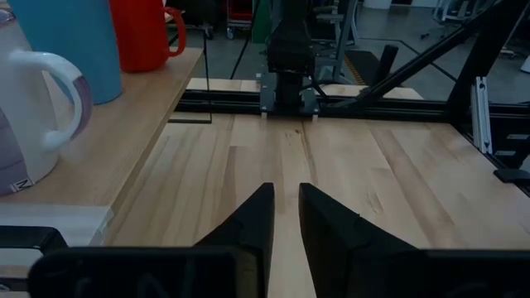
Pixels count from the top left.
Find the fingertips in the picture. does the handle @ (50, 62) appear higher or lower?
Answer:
In the picture, the handle @ (50, 62) appears higher than the fingertips.
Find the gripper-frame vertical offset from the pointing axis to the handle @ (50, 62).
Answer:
Just 2.0 inches up.
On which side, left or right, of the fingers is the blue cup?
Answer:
From what I can see, left.
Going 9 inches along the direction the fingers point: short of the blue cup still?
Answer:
nope
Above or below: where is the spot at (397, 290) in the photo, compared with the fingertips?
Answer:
In the photo, the spot at (397, 290) is below the fingertips.
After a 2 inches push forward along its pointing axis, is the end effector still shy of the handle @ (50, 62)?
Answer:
yep
